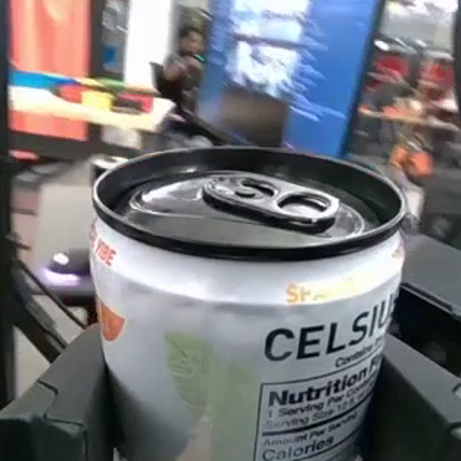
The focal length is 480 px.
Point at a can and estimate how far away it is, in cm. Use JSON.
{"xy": [248, 240], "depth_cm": 7.2}
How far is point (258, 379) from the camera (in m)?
0.075
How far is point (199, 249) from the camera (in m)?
0.070
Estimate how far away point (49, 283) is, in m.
0.845
